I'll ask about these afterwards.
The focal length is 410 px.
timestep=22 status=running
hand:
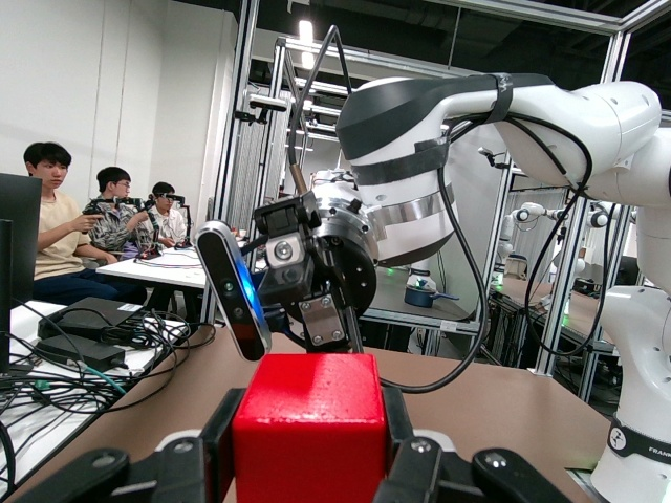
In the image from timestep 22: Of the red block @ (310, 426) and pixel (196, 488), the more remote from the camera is the red block @ (310, 426).
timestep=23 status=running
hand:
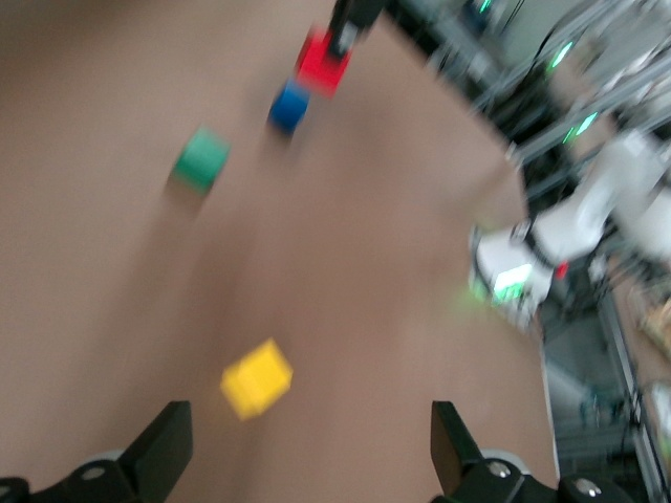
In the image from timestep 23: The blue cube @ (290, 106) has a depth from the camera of 685 mm.
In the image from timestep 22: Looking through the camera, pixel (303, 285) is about 277 mm away.
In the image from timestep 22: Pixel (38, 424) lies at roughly 706 mm from the camera.
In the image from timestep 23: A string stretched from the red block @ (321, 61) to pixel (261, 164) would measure 185 mm.
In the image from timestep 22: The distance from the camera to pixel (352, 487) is 123 mm.
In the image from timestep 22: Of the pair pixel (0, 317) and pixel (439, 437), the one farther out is pixel (0, 317).
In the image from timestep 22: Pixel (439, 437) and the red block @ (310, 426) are 42 mm apart.
